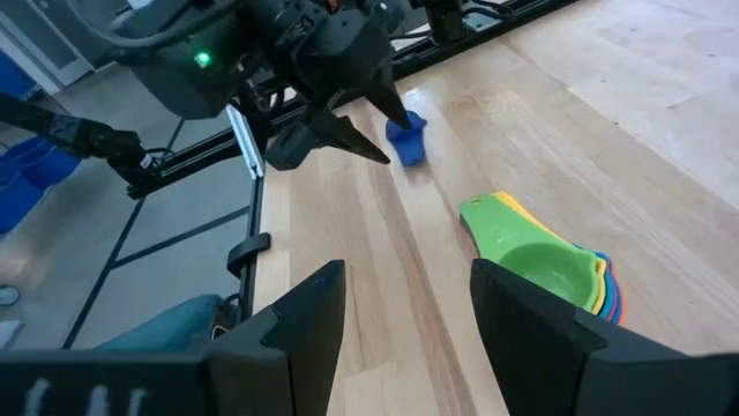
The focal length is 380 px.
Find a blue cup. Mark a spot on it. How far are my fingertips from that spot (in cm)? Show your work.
Where the fingertips would meet: pixel (407, 274), depth ≈ 10.9 cm
Blue cup: pixel (407, 139), depth ≈ 49.1 cm
Ahead = object depth - fingertip depth = 49.1 - 10.9 = 38.2 cm
Right of the fingertips ≈ 3.6 cm
Down from the fingertips ≈ -11.2 cm
Distance = √(ahead² + right² + down²) = √(38.2² + 3.6² + (-11.2)²) = 40.0 cm
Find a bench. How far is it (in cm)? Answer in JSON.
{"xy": [647, 139], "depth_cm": 35.4}
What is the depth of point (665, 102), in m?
0.376
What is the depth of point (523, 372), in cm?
7.6
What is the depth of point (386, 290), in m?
0.347
